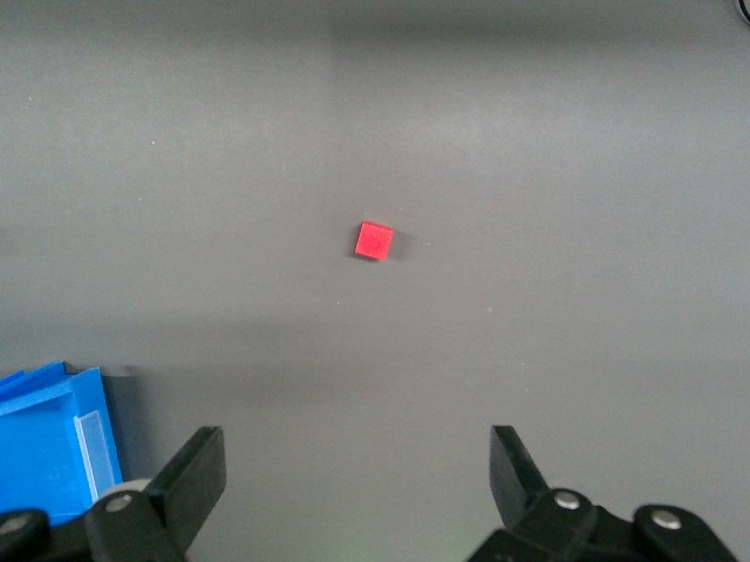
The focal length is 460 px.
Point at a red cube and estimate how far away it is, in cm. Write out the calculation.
Location: (373, 245)
Edges: (370, 256), (379, 224)
Size in the image = √((379 − 370)² + (256 − 224)²) = 33 px
Actual size ≈ 4.0 cm
Depth = focal length × actual size / size in the image = 460 × 4.0 / 33 = 55.8 cm
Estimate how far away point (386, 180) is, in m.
0.542
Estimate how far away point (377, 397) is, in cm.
59.4
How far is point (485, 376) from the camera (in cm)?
58.8
